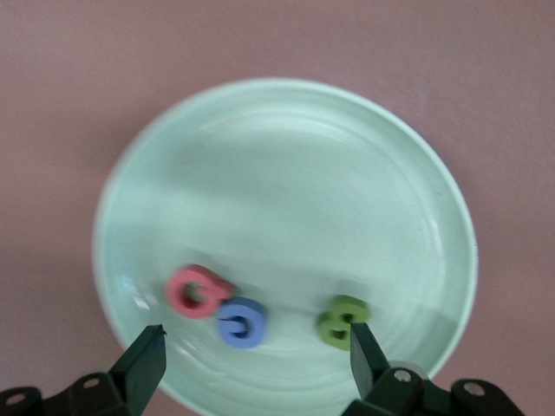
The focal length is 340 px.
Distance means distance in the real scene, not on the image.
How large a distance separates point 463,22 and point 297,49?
81mm

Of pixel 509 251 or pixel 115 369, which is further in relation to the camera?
pixel 509 251

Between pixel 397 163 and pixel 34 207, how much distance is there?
21.6 cm

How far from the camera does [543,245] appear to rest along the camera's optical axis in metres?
0.181

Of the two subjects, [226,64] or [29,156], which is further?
[29,156]

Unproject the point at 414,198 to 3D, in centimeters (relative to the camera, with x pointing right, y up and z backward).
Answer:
(7.0, 0.6, -17.4)

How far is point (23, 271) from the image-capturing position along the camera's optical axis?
0.218 metres

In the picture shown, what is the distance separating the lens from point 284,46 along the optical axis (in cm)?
17.1

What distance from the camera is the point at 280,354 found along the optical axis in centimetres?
20.8

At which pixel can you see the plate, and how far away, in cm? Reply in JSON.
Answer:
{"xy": [286, 173], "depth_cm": 18.2}

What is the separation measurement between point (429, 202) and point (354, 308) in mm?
72

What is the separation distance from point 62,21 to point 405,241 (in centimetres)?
22.0

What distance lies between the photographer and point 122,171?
17.0 cm

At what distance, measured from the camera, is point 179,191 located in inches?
7.47

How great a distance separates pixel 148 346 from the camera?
13.1 cm

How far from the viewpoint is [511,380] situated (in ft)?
0.662

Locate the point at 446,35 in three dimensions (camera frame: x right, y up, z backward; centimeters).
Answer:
(8.1, 8.5, -16.2)

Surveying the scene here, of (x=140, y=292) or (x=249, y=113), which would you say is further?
(x=140, y=292)
